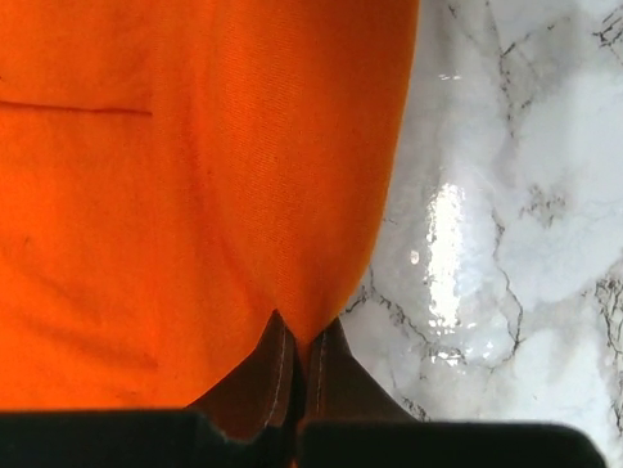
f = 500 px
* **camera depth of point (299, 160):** 13 cm
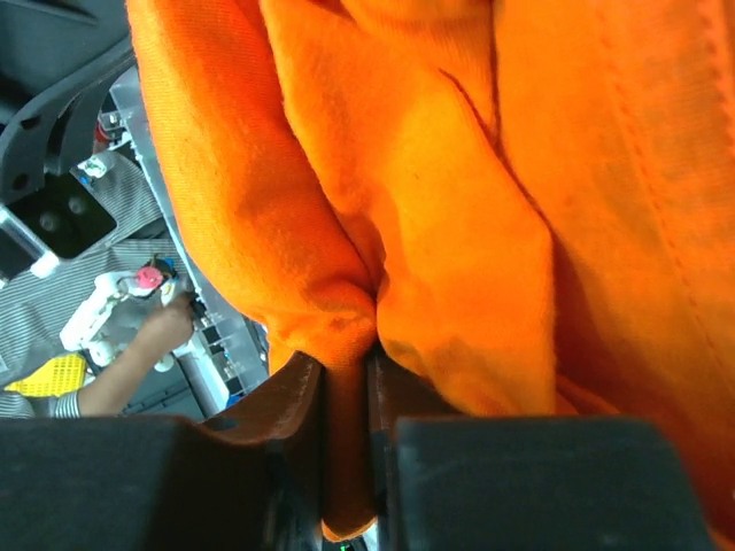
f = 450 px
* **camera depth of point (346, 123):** 9 cm
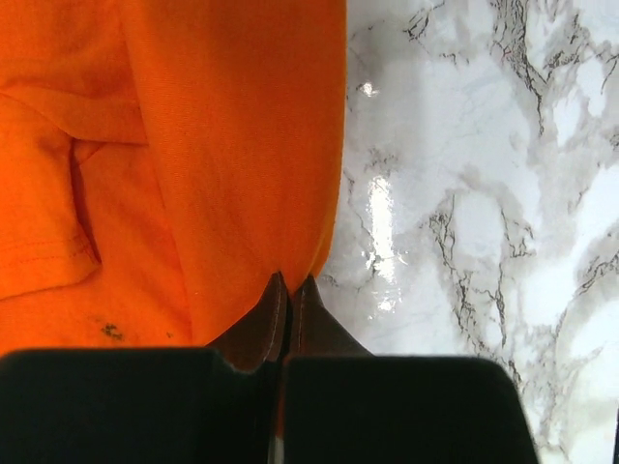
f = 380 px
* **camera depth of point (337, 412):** 3 cm
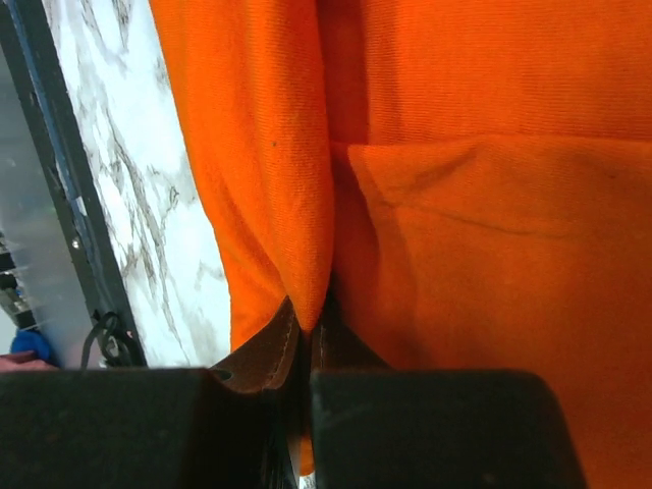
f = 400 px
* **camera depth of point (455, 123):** 9 cm
